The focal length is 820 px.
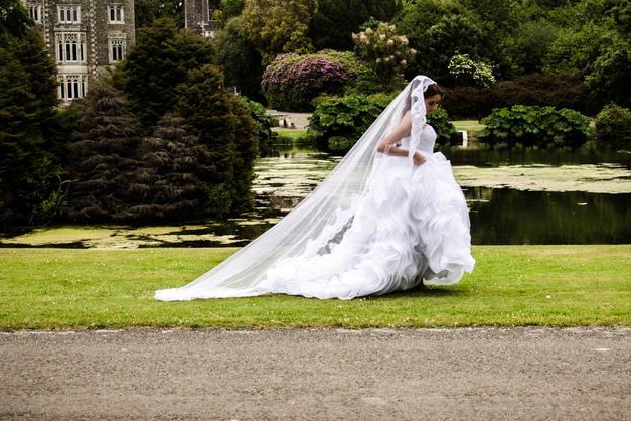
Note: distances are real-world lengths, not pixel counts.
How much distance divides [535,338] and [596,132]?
155 ft

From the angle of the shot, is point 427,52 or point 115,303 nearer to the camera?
point 115,303

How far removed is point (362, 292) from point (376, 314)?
3.68ft

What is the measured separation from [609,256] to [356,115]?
37406 millimetres

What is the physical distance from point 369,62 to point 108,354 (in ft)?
185

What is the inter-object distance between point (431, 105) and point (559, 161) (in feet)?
94.1

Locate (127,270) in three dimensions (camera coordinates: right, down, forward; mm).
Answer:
(-2562, 812, 11344)

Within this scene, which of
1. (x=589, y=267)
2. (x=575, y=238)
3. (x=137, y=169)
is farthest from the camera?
(x=137, y=169)

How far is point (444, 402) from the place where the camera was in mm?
5395

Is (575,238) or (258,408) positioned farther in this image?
(575,238)

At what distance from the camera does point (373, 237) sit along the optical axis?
938cm

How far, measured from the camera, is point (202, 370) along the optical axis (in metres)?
6.22

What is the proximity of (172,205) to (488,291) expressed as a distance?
1328 cm

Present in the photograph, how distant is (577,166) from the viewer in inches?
1307

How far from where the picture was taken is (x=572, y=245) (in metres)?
15.3

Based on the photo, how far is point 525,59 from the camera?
6980 centimetres

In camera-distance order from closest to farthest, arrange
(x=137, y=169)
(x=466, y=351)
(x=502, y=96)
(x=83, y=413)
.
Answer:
1. (x=83, y=413)
2. (x=466, y=351)
3. (x=137, y=169)
4. (x=502, y=96)

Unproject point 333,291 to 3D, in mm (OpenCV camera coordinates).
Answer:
(202, 888, 9024)

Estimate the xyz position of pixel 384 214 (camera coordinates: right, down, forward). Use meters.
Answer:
(0.79, 0.04, 9.22)

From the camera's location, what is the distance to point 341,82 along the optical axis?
63727mm

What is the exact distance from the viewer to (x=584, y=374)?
233 inches

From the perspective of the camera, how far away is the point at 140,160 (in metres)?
21.8

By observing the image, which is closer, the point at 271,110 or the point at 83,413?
the point at 83,413
